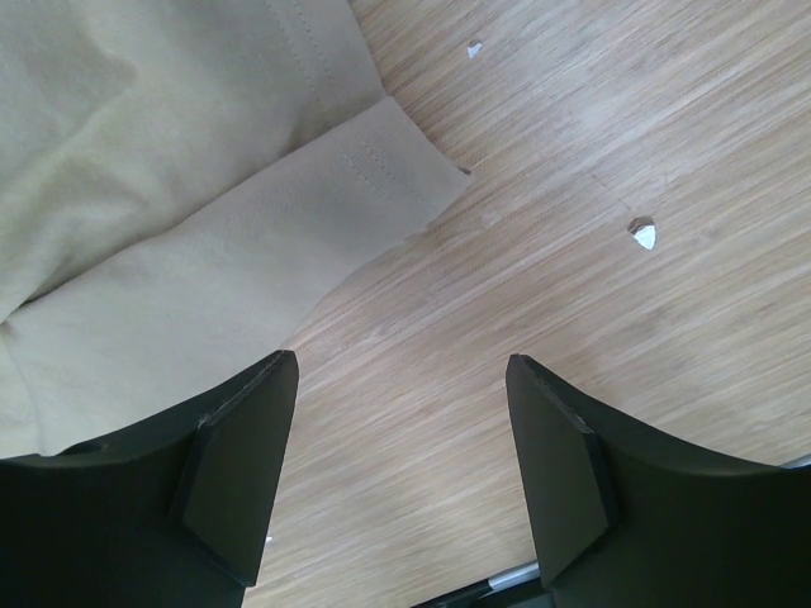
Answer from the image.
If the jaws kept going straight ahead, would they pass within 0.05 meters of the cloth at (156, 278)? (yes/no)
no
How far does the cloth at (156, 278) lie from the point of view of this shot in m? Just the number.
0.196
